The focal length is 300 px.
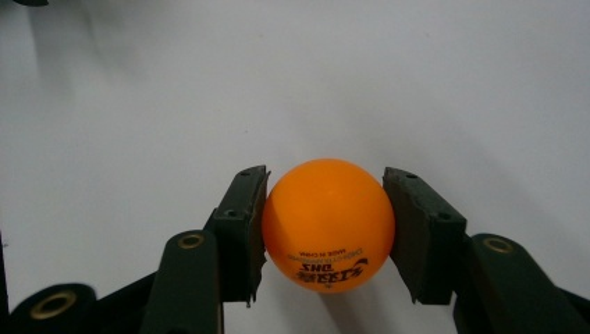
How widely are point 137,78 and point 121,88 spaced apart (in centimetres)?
1.1

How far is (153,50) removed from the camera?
20.3 centimetres

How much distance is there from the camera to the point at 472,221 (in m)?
0.134

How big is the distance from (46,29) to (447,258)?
29.3cm

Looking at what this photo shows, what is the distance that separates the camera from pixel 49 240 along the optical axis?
0.150m

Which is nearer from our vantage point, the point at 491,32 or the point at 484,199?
the point at 484,199

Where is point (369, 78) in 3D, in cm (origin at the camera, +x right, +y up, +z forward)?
(4.3, 5.1, 17.5)

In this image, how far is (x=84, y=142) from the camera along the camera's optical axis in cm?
17.4

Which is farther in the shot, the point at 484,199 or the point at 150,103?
the point at 150,103

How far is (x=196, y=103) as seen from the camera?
0.179m

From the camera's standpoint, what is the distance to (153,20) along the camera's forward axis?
21.7 cm

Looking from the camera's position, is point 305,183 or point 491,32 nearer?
point 305,183

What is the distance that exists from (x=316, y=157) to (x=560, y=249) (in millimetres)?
111

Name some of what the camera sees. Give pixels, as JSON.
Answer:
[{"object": "ball", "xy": [329, 223]}]

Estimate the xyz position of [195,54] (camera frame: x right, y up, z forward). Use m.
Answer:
(-0.065, 0.073, 0.197)

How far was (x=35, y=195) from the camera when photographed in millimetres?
162

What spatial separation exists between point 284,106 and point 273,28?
65mm

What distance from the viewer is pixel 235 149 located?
162 mm
